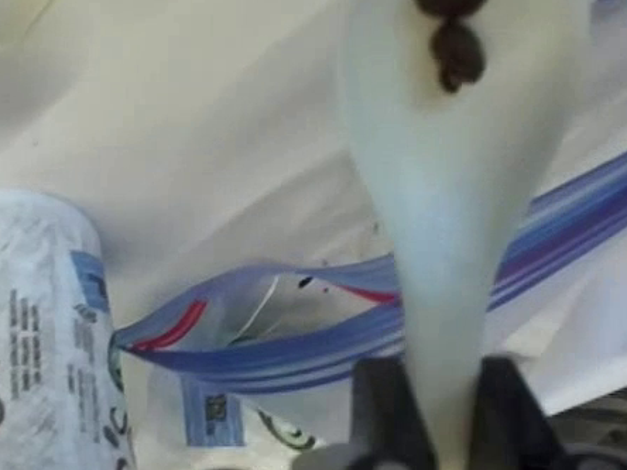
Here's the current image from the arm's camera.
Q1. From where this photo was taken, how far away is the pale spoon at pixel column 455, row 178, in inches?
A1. 6.1

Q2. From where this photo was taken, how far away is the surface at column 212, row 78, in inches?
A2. 11.7

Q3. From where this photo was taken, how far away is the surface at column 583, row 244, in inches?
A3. 10.5

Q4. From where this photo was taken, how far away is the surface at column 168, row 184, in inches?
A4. 13.1

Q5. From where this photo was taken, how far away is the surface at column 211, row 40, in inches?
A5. 11.3

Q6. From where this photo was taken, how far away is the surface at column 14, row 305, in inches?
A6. 11.5

